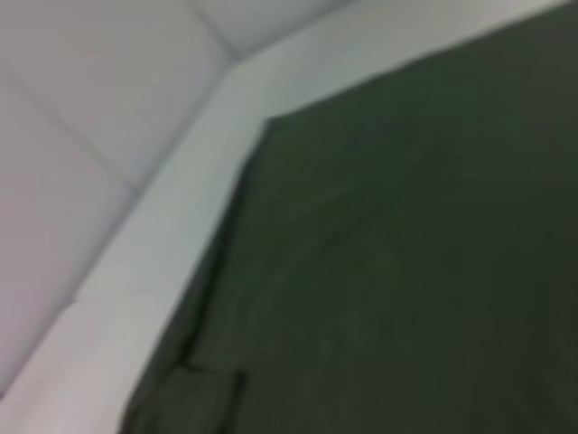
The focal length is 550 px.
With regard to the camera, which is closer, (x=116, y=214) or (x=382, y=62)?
(x=382, y=62)

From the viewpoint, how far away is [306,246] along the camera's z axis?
1.742 ft

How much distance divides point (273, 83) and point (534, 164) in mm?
590

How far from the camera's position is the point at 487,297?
358 mm

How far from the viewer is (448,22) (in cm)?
67.2

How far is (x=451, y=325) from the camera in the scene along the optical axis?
0.36 meters

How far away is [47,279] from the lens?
868 millimetres

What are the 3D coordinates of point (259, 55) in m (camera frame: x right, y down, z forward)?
(-0.069, -0.328, 1.097)

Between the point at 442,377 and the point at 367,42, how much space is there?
0.57 metres

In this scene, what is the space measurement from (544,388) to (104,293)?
0.64 meters

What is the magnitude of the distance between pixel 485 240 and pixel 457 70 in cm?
25.6

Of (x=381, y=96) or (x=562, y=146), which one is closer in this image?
(x=562, y=146)

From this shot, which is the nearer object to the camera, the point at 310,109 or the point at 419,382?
the point at 419,382

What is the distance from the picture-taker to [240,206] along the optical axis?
0.68 m

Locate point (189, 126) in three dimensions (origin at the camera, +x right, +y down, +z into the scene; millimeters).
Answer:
(-207, -184, 1082)

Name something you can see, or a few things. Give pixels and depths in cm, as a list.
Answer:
- shirt (405,252): 43.6 cm

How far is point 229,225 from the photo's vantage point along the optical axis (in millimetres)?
666

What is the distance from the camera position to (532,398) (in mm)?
295
